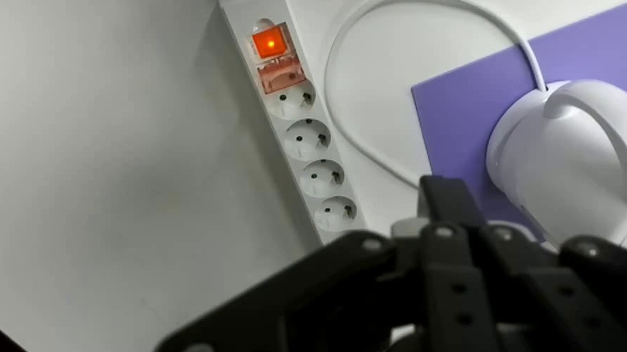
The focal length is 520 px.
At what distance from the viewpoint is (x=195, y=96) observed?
44.7 cm

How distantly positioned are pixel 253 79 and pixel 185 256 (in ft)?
0.730

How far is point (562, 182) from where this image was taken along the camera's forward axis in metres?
0.413

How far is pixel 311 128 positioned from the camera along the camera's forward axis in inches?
17.54

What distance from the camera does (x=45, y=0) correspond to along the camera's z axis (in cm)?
38.9

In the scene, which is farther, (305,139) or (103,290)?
(103,290)

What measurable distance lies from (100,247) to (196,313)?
0.130m

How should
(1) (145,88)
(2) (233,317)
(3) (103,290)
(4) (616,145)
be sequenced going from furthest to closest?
(3) (103,290)
(1) (145,88)
(4) (616,145)
(2) (233,317)

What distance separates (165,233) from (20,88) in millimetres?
179

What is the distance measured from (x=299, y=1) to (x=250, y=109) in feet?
0.341

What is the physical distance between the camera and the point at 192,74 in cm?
43.6

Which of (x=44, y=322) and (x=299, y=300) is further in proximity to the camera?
(x=44, y=322)

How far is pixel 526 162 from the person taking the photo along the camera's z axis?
463 millimetres

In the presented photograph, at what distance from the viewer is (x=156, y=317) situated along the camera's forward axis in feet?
1.883

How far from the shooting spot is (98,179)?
47.5cm

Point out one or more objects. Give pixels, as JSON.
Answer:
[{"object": "extension cord", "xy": [299, 112]}]

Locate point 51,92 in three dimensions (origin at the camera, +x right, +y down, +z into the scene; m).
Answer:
(-0.208, -0.067, 0.428)

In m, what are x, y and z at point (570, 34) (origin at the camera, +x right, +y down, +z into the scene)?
(0.242, -0.134, 0.469)
